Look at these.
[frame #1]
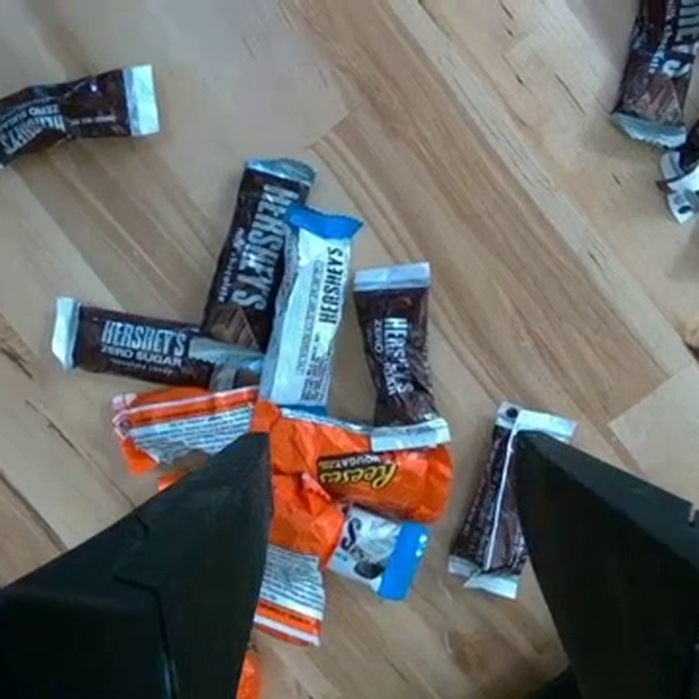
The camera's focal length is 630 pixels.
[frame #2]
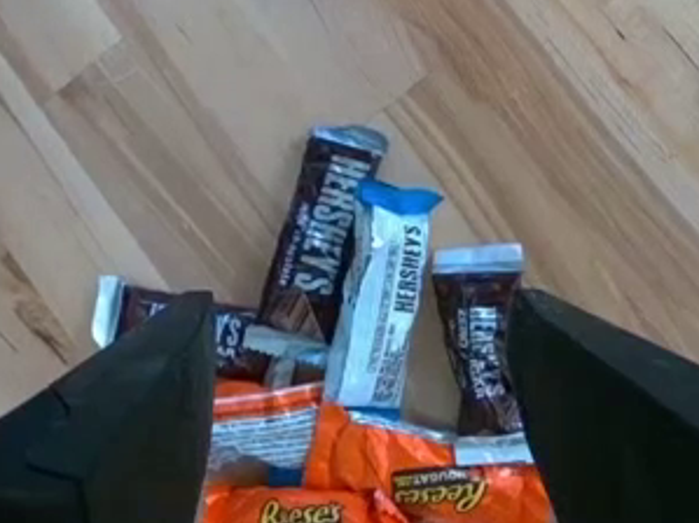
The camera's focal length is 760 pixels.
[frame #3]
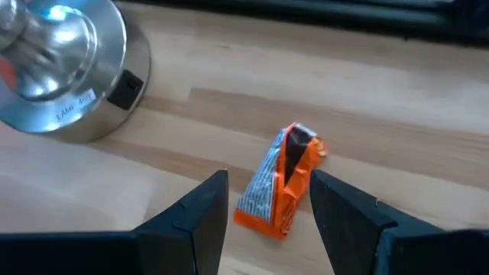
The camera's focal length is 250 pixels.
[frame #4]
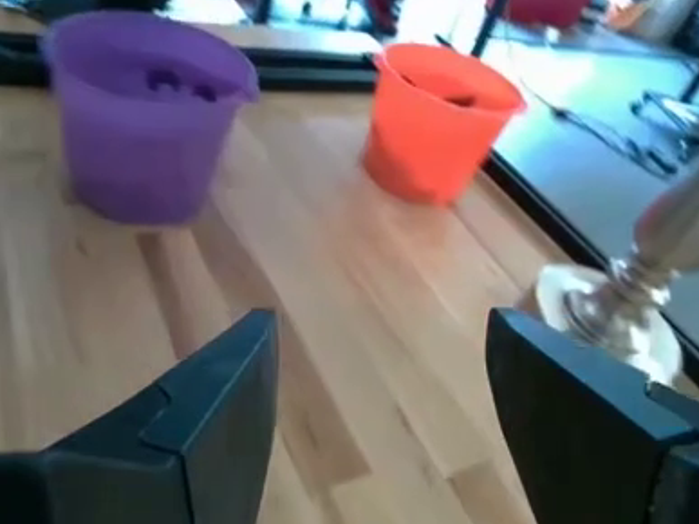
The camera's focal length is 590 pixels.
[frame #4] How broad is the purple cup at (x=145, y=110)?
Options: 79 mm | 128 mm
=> 128 mm
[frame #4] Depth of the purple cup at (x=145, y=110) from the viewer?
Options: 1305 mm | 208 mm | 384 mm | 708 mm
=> 384 mm
